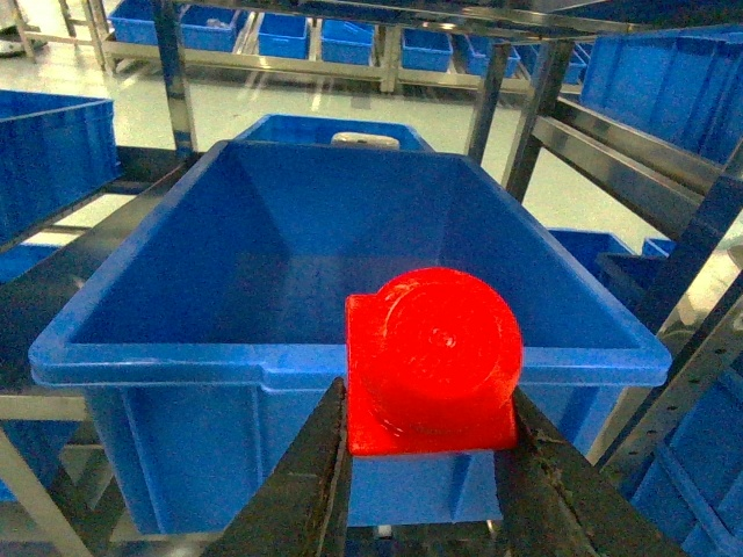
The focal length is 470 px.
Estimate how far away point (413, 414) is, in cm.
7.3
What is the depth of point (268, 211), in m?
0.68
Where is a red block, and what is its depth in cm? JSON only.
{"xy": [431, 362], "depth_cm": 7.2}
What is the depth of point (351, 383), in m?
0.08
